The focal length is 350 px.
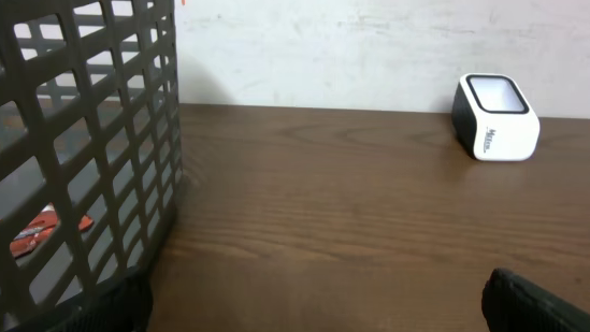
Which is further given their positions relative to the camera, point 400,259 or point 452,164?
point 452,164

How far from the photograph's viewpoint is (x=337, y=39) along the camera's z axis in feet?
1.795

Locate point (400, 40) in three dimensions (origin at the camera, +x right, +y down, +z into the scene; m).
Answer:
(0.167, -0.199, 0.542)

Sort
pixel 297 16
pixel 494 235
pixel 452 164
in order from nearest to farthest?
pixel 494 235, pixel 452 164, pixel 297 16

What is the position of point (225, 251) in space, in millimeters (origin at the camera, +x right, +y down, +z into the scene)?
(-64, 79, 327)

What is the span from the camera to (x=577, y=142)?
1.687ft

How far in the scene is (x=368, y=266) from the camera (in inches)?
12.22

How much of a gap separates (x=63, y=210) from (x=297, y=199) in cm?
25.3

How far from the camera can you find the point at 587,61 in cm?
54.0

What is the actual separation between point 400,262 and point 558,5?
48.7 cm

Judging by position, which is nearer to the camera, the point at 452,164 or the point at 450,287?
the point at 450,287

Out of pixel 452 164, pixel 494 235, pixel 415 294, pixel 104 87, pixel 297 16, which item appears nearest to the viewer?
pixel 104 87

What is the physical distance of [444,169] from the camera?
1.469ft

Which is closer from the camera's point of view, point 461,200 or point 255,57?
point 461,200

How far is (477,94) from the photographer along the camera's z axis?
0.470 metres

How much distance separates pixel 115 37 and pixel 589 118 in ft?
2.430

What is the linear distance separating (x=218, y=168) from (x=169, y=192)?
10.6cm

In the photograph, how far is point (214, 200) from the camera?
39.0 centimetres

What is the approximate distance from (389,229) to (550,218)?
0.184m

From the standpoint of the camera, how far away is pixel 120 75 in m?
0.208

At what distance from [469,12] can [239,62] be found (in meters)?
0.369

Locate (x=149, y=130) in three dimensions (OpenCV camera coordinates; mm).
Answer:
(-111, -27, 274)

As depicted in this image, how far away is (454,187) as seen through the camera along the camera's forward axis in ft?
1.354
